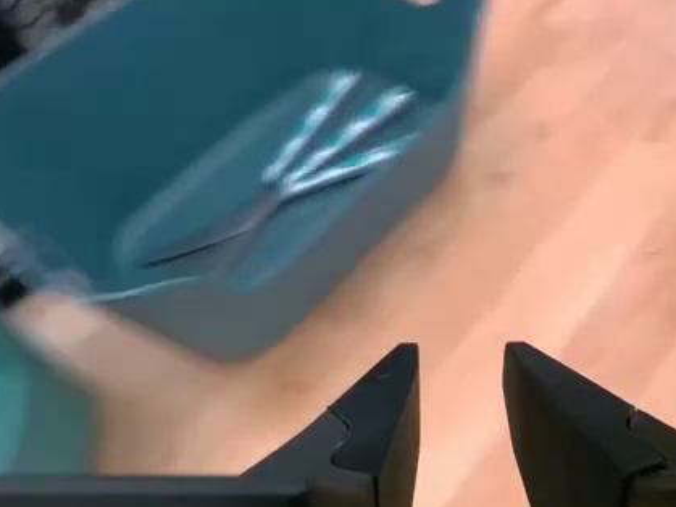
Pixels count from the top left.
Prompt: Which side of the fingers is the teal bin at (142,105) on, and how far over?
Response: Roughly 18.4 centimeters to the left.

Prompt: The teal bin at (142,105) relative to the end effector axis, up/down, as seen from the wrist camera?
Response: 4.8 centimeters up in the wrist view.

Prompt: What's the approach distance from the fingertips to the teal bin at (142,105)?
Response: That'd be 25.6 centimeters.

